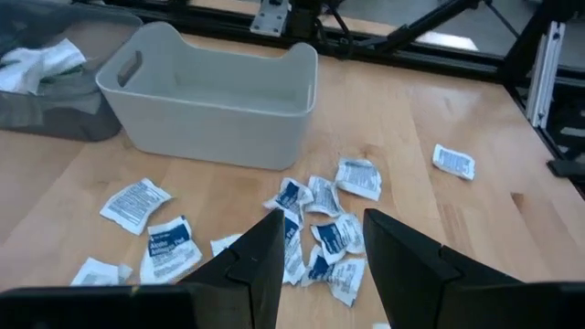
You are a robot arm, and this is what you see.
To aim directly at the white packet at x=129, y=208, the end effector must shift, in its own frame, down.
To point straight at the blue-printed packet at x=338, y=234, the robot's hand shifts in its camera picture down.
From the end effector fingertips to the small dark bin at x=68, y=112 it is 339 millimetres.
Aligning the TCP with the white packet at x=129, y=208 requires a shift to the left.
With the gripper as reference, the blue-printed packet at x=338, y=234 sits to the right.
